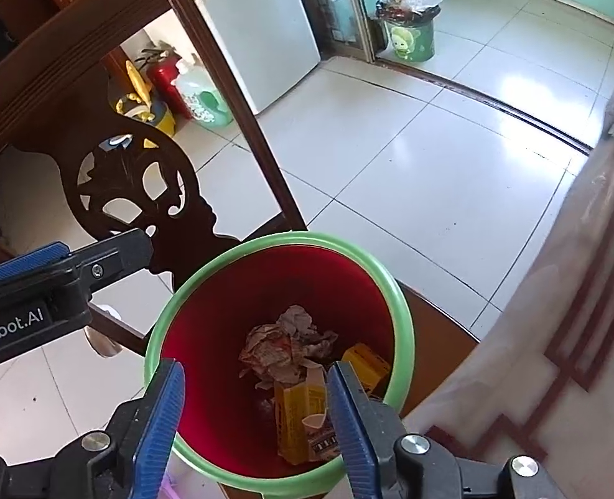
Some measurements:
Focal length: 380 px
The range from the camera to the spot at column 229, row 214 is 133 centimeters.
From the lens, the spot at column 51, row 119 is about 35 centimeters away.
Looking at the spot at column 32, row 162 and the spot at column 427, row 47, the one further back is the spot at column 32, row 162.
In camera coordinates, the spot at column 527, row 56 has a depth of 142 centimeters.
